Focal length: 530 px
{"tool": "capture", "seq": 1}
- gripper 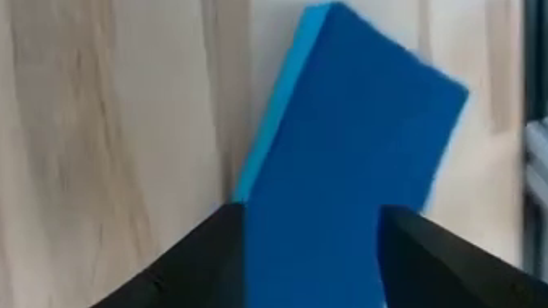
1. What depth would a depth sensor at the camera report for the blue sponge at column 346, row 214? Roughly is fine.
Estimated at 153 millimeters.
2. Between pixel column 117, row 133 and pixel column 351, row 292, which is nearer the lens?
Pixel column 117, row 133.
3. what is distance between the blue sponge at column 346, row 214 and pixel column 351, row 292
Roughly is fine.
That's roughly 27 millimeters.
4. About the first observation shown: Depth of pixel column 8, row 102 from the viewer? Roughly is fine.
The depth is 119 millimeters.
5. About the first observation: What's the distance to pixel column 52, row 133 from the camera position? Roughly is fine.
Roughly 125 millimeters.
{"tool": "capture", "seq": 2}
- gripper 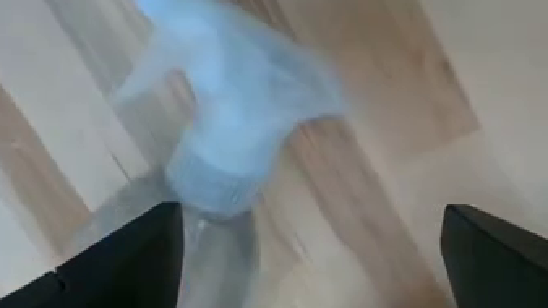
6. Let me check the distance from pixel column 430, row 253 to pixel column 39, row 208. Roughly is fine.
Estimated: 189 millimeters.
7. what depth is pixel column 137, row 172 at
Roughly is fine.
I'd say 242 millimeters.
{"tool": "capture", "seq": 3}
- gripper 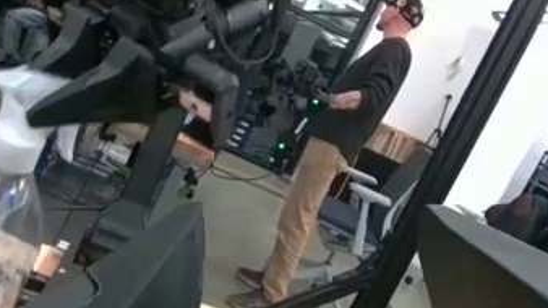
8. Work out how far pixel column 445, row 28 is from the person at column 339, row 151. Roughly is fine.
I'd say 2552 millimeters.
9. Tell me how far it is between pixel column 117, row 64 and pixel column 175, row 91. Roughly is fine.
approx 40 millimeters
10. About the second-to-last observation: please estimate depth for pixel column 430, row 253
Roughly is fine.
That's 222 millimeters.
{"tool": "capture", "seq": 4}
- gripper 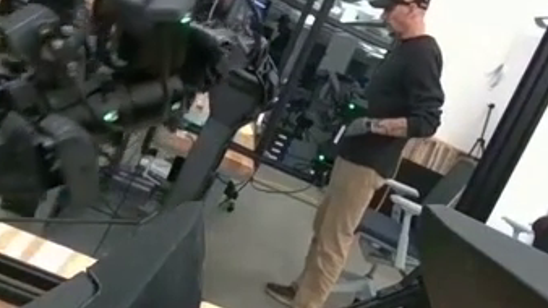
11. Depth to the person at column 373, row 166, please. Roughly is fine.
Roughly 2443 millimeters from the viewpoint.
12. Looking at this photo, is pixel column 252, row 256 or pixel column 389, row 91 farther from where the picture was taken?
Probably pixel column 252, row 256.
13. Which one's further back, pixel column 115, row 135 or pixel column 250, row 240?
My answer is pixel column 250, row 240.
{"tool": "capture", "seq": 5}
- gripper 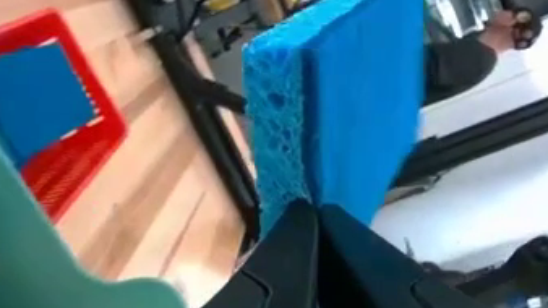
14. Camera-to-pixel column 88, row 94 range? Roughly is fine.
Somewhere near 409 millimeters.
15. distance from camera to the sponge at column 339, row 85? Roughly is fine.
116 millimeters.
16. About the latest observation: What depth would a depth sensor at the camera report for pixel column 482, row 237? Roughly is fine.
About 3902 millimeters.
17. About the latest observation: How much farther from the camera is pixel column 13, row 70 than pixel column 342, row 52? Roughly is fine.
By about 218 millimeters.
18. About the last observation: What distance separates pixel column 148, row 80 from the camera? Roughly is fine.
653 millimeters from the camera.
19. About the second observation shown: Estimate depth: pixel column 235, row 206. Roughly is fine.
The depth is 198 millimeters.
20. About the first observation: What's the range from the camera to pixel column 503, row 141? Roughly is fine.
218 millimeters from the camera.
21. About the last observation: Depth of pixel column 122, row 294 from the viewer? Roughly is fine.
The camera is 289 millimeters from pixel column 122, row 294.
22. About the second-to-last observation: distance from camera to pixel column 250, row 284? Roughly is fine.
Pixel column 250, row 284 sits about 2985 millimeters away.
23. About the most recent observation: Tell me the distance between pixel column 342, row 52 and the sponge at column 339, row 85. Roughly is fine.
Looks like 7 millimeters.
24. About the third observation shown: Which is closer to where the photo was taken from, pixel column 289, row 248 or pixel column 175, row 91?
Looks like pixel column 175, row 91.
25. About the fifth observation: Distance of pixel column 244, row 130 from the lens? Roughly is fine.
Pixel column 244, row 130 sits about 881 millimeters away.
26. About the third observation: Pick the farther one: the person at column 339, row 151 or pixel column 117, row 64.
The more distant is the person at column 339, row 151.
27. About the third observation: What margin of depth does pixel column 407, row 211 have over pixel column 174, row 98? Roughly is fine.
Pixel column 407, row 211 is farther by 388 millimeters.
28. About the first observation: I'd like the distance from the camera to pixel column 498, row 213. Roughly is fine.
That's 224 millimeters.
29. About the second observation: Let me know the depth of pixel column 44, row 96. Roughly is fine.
Estimated at 239 millimeters.
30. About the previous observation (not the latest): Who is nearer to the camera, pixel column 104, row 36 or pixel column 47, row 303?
Should be pixel column 47, row 303.
